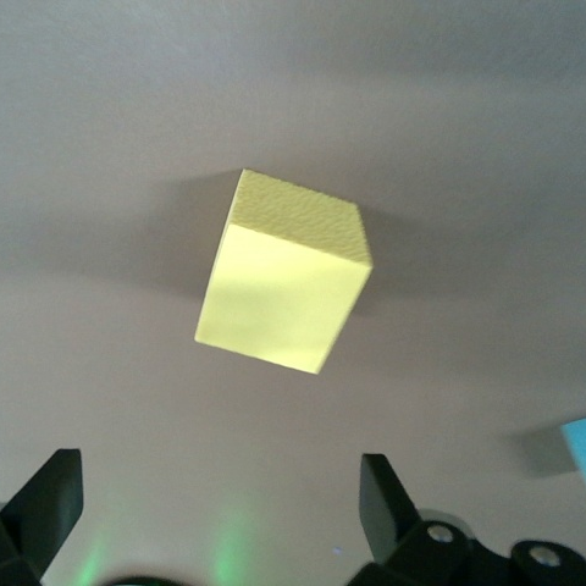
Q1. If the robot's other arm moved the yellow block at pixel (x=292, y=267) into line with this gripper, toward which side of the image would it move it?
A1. left

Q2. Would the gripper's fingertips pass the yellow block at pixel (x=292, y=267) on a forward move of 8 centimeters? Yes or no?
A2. yes

